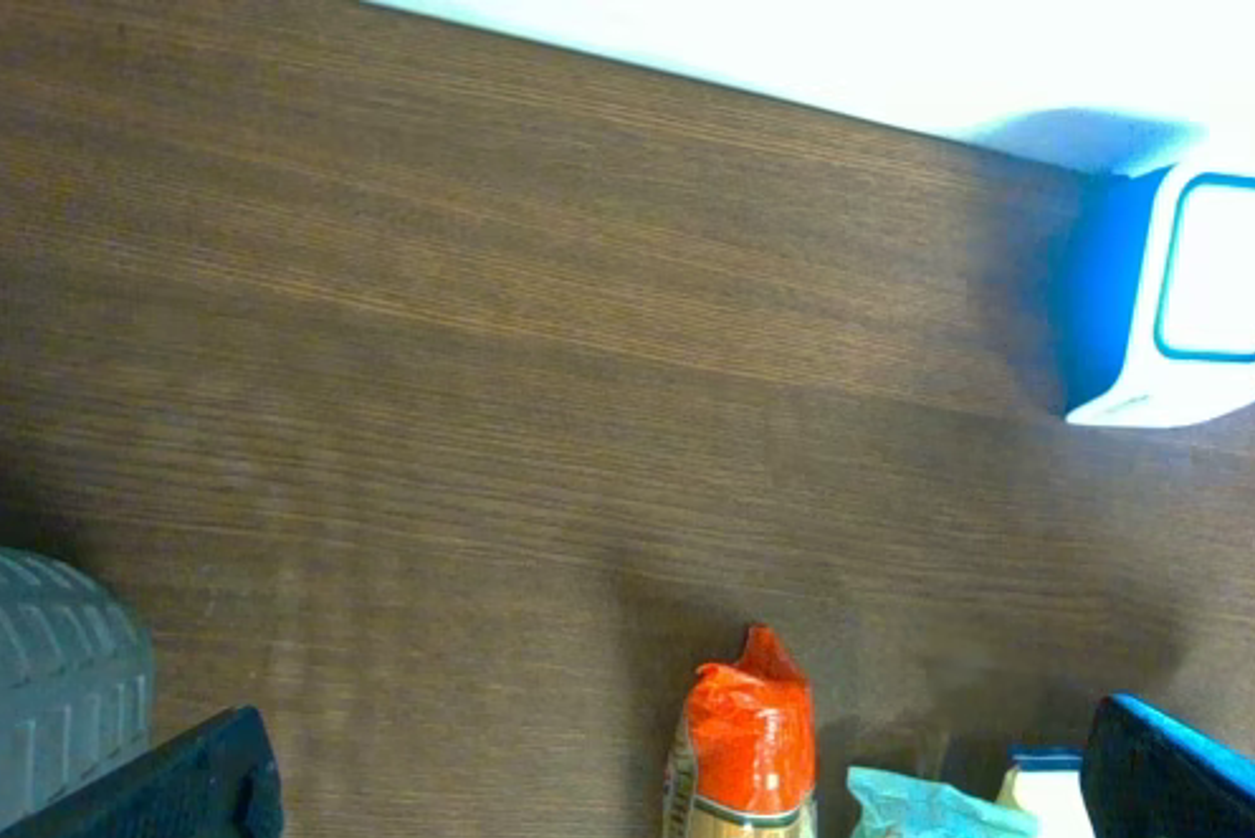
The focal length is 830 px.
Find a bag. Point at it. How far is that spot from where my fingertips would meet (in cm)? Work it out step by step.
Where the fingertips would meet: at (678, 748), depth ≈ 9.5 cm
Bag: at (742, 768), depth ≈ 33.2 cm
Forward = object depth − fingertip depth = 33.2 − 9.5 = 23.7 cm
Right of the fingertips ≈ 2.3 cm
Down from the fingertips ≈ 9.2 cm
Distance = √(forward² + right² + down²) = √(23.7² + 2.3² + 9.2²) = 25.5 cm
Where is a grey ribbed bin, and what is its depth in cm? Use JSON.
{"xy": [11, 649], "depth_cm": 23.2}
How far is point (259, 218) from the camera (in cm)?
37.2
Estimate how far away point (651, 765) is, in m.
0.382
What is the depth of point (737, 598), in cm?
40.0
